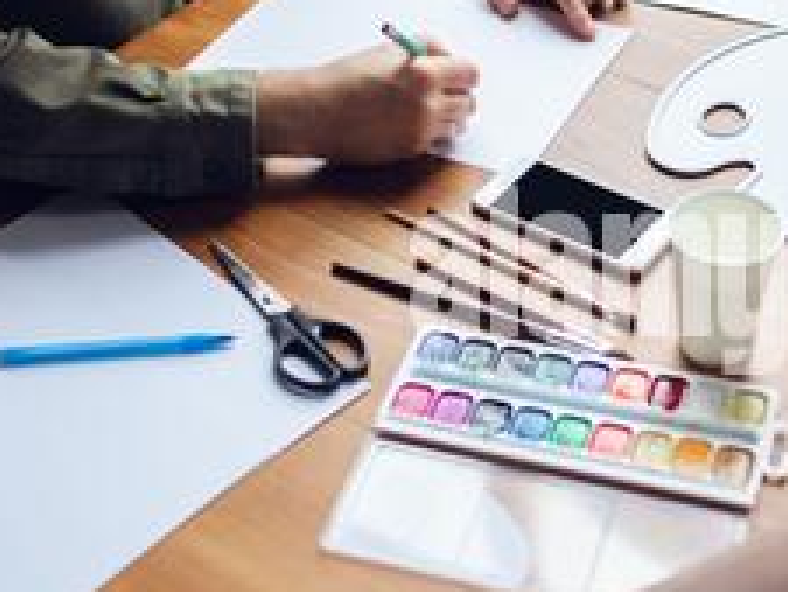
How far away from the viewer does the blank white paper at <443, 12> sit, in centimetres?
Approximately 141.6 cm.

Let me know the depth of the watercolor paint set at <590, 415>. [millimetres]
Approximately 1131 mm.

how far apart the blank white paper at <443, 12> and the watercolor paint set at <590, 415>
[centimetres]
Approximately 40.2 cm.

